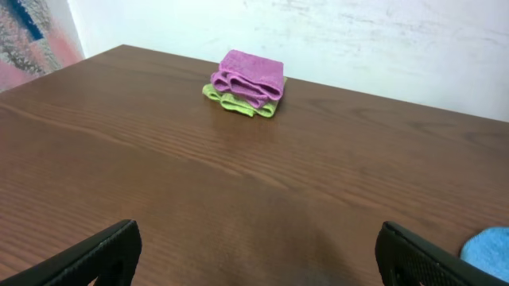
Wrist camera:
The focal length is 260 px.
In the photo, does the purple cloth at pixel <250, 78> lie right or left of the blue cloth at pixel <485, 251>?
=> left
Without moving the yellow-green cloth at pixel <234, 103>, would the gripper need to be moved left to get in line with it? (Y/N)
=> Y
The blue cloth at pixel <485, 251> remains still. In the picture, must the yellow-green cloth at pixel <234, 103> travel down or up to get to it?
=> down
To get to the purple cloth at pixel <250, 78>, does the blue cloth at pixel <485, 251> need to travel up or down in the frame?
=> up
